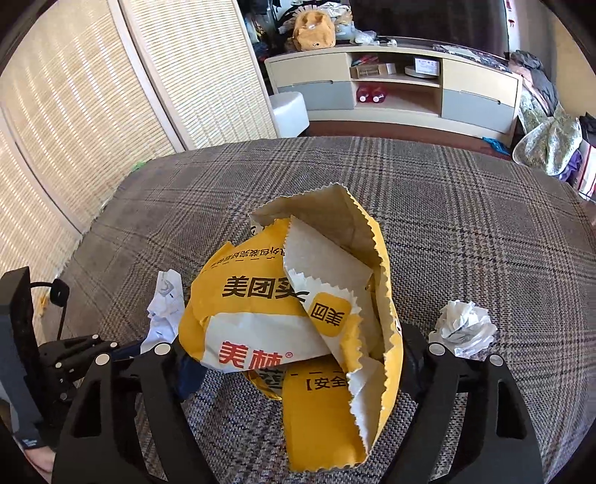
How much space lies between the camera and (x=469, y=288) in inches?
5.70

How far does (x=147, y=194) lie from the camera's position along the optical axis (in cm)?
37.4

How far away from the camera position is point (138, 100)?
42.5 cm

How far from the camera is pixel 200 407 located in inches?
5.24

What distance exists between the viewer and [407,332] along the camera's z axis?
82mm

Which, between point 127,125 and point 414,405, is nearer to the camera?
point 414,405

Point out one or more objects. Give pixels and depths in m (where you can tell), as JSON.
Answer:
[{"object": "white crumpled paper ball", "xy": [464, 327], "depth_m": 0.106}, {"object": "crumpled yellow paper delivery bag", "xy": [298, 309], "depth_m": 0.076}, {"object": "receipt", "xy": [164, 309]}]

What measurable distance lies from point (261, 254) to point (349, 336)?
4.6cm

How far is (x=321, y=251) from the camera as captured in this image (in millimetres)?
89

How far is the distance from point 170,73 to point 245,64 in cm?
35.3

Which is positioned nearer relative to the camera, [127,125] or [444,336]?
[444,336]

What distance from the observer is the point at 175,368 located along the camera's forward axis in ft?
0.223

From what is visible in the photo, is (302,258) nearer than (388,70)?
Yes

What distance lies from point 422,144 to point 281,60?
119.9cm

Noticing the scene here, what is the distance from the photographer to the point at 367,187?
0.239m

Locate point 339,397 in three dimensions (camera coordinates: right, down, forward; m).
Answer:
(0.014, 0.050, 0.062)

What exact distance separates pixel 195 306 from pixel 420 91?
1.627 meters

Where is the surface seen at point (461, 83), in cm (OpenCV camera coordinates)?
(82.7, -81.7, 70.6)
